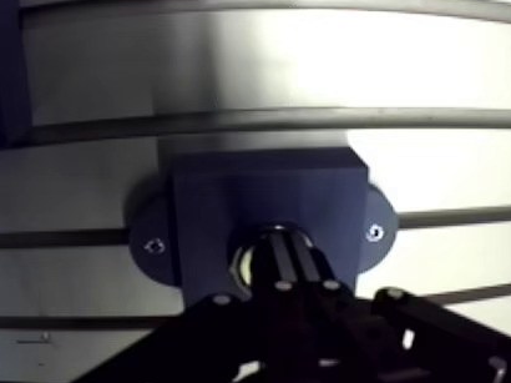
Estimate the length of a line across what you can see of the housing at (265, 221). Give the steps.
Physical size ≈ 11.5 cm
Edge pixels: (130, 235), (391, 208)
Apparent size = √((391 − 130)² + (235 − 208)²) = 262 px
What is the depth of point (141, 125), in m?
0.197
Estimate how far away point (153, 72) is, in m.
0.182
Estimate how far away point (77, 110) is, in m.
0.188
